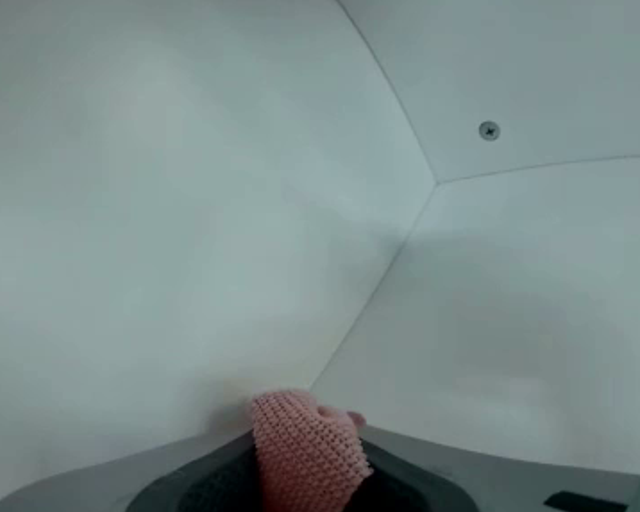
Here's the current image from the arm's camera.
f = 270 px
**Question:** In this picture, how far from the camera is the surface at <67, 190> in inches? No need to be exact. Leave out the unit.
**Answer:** 3

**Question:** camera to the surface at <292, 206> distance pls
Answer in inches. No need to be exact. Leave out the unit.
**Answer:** 5

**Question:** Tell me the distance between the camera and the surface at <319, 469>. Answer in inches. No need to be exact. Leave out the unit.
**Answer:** 3

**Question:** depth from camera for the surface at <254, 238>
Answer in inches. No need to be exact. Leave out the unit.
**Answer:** 5

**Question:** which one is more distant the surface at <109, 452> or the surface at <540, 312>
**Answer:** surface at <540, 312>

